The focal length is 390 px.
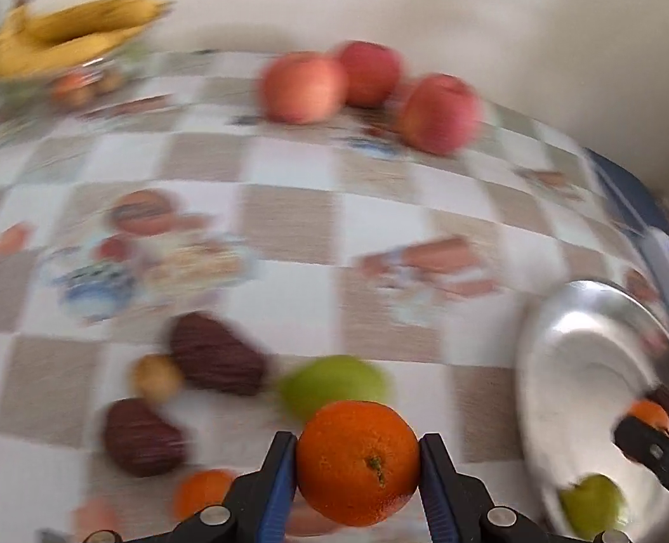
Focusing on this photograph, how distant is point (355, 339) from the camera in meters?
0.220

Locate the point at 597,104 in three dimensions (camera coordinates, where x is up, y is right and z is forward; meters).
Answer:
(0.269, 0.377, 0.445)

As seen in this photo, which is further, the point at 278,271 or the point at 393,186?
the point at 393,186

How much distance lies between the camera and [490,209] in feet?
1.016

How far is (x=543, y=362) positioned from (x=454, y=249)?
0.103m

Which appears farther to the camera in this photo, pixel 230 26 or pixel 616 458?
pixel 230 26

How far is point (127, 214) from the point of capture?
238 millimetres

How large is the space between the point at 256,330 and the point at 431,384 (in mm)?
105

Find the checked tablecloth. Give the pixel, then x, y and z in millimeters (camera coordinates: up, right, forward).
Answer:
(282, 209), at (43, -35, 262)

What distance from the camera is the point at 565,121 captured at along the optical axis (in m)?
0.477

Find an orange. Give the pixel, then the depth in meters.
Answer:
(358, 462), 0.095 meters

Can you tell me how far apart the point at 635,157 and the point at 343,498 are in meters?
0.707

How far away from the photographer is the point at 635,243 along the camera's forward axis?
1.243 ft

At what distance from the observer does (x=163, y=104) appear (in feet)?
1.062

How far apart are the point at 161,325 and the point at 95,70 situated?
0.863ft

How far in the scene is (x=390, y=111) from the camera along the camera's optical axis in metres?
0.388

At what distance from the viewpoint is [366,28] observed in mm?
401

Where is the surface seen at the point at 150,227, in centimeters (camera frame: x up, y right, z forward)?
(3.3, -12.0, 23.6)

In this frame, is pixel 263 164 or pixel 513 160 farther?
pixel 513 160
